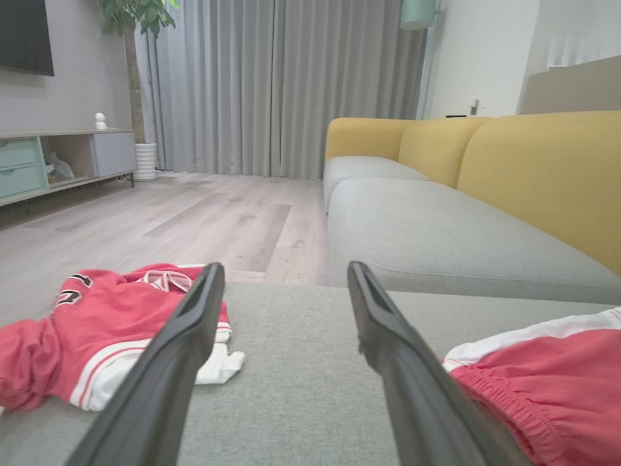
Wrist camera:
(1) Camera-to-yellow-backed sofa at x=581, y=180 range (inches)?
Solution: 34
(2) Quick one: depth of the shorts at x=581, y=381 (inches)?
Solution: 9
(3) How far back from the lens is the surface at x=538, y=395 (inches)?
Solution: 9
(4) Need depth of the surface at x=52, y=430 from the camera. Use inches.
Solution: 8
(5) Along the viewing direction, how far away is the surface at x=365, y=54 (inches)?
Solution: 132
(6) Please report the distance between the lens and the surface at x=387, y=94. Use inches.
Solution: 136
